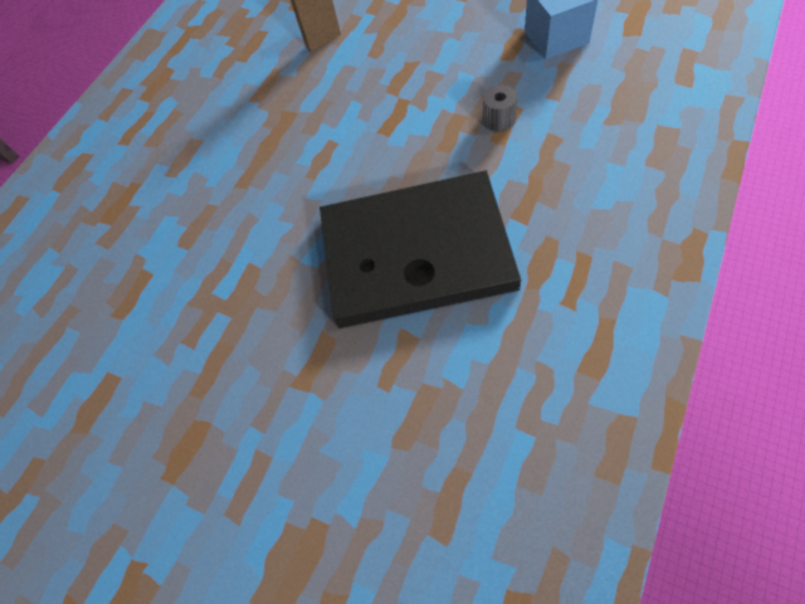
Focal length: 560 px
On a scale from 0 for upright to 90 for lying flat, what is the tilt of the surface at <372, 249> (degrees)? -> 90°
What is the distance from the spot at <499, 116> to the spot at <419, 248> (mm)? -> 122 millimeters
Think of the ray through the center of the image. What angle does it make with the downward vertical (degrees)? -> 28°
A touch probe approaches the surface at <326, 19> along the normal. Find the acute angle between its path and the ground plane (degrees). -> 0°
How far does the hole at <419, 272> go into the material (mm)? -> 10 millimeters
